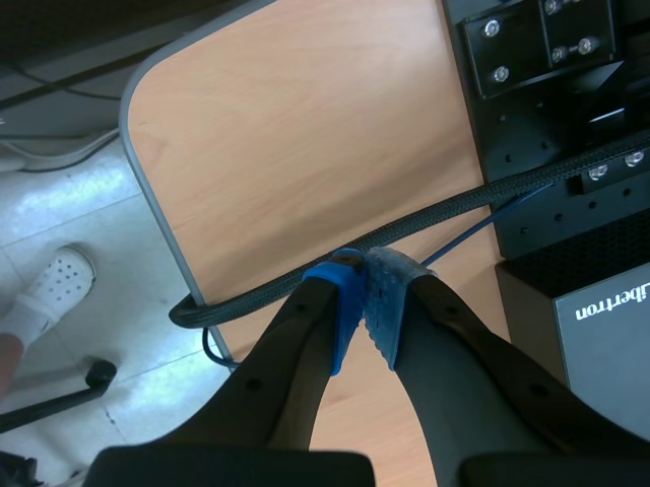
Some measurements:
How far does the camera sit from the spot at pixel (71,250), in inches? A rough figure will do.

40 in

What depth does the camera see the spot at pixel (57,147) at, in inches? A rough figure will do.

38 in

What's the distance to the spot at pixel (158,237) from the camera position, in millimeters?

1059 mm

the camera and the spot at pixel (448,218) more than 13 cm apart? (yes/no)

Yes

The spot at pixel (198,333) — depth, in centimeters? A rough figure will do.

114 cm

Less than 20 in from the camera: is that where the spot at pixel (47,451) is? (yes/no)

No

